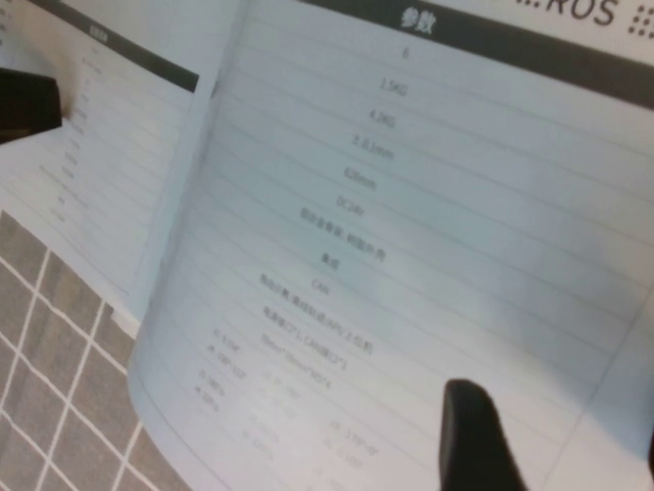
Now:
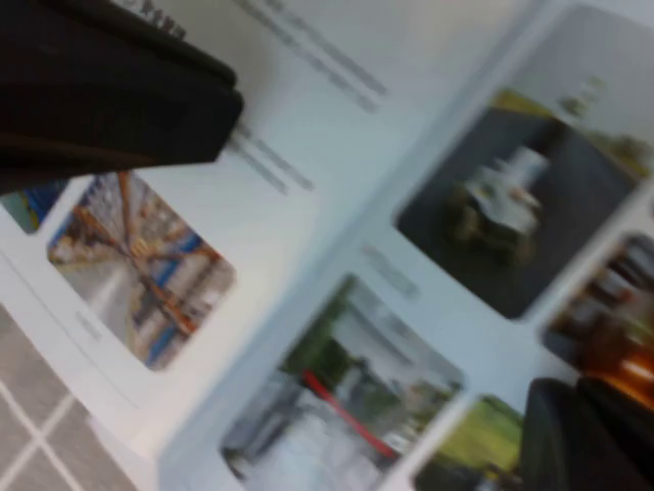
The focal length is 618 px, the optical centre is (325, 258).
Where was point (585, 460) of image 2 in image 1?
on the gripper
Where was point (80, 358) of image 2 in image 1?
[93, 277]
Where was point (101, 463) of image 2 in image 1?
[122, 342]
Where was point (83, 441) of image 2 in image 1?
[109, 331]
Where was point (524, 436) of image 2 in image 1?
on the gripper
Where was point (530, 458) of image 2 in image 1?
on the gripper
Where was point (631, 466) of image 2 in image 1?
on the gripper
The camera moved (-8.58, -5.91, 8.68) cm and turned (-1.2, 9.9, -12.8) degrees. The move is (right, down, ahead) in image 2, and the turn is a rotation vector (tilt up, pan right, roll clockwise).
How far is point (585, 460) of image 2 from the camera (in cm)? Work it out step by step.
Match in image 1: it moves with the camera, so can't triangulate
Depth ≈ 8.6 cm
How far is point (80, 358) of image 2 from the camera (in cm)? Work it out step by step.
Match in image 1: (93, 277)
Lens distortion: small
Corrected for the turn = (93, 277) rotated by (1.2, -9.9, 12.8) degrees = (-35, 196)
Disparity in y = 196 - 358 = -162 px
Pixels from centre = 196 - 258 = -62 px
Depth = (focal length * move down - pixels from centre * move ahead) / disparity = (618 * (-5.91) - (-62) * 8.68) / (-162) = (-3652.38 - (-538.16)) / (-162) = -3114.22 / (-162) = 19.2 cm
